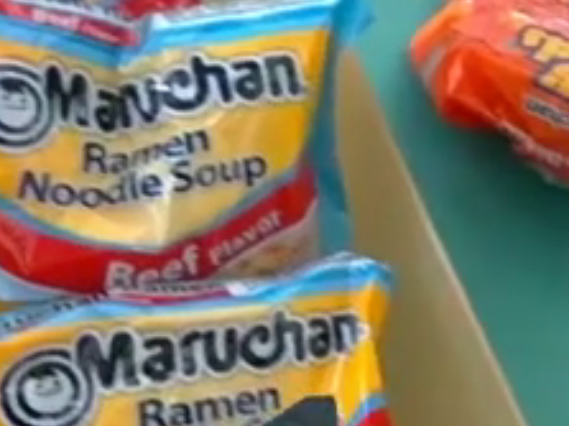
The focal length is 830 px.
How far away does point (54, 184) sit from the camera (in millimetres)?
228

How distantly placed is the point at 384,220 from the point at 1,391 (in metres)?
0.116

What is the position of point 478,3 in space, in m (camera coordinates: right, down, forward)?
(0.083, -0.089, 0.350)

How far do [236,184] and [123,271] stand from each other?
0.124ft

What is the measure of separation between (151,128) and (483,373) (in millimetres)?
111

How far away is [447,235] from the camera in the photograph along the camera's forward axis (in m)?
0.323

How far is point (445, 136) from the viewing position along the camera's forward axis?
352 millimetres

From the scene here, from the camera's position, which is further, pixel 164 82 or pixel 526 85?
pixel 526 85

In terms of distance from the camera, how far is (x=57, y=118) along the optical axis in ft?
0.745

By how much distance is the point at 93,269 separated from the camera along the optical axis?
226 mm

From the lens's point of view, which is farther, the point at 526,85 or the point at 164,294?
the point at 526,85

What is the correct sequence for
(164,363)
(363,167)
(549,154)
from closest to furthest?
(164,363) < (363,167) < (549,154)

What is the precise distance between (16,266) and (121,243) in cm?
2.6

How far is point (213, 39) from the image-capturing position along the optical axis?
0.774ft

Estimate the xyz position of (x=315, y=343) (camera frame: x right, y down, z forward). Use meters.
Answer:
(0.009, 0.036, 0.229)

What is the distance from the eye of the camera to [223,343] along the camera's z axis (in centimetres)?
22.0

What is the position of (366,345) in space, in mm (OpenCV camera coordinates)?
(23, 37, 231)

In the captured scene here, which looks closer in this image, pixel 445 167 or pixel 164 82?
pixel 164 82

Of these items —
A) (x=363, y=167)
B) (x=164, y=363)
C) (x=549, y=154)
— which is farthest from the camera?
(x=549, y=154)

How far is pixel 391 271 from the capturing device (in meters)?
0.244

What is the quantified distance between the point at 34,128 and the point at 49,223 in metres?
0.024

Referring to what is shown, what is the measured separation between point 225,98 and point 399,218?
6.2cm

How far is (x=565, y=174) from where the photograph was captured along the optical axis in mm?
310
